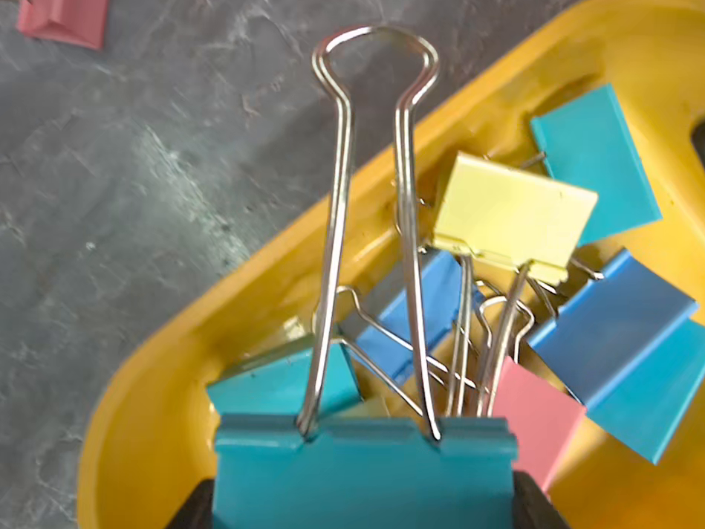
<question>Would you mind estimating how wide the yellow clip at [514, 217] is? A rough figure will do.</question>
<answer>roughly 0.03 meters</answer>
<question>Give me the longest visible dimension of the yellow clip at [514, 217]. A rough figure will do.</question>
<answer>That's around 0.05 meters.</answer>
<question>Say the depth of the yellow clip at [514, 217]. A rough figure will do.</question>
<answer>It's roughly 0.18 meters from the lens.</answer>
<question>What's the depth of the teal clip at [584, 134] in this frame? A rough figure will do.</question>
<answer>It's 0.19 meters away.</answer>
